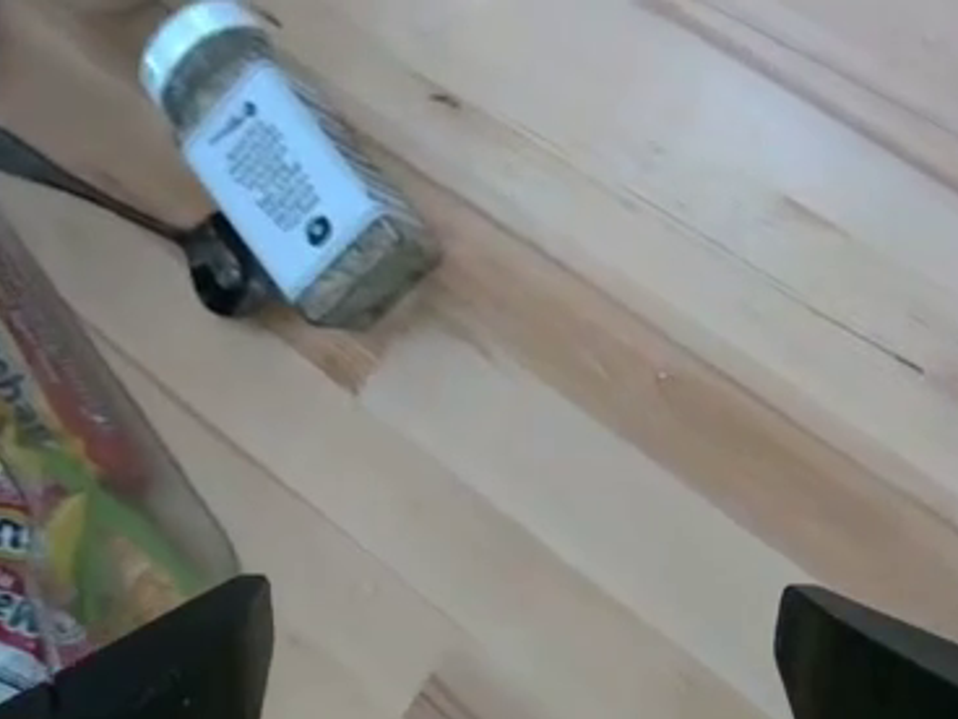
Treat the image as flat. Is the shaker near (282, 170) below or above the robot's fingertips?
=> The shaker near (282, 170) appears above the robot's fingertips in the image.
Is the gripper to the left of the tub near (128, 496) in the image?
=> nope
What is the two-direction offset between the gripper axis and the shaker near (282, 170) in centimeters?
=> Slide 6.4 cm to the left and 5.2 cm up.
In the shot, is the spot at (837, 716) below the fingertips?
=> Yep.
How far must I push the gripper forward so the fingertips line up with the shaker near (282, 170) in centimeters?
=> The shaker near (282, 170) is 18.1 cm ahead.
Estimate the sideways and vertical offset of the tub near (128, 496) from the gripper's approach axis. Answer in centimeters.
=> To line the gripper up with the tub near (128, 496) in its own frame, it should move 13.5 cm to the left and 6.5 cm down.
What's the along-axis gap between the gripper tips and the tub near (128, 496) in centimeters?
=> It's 20.3 cm.
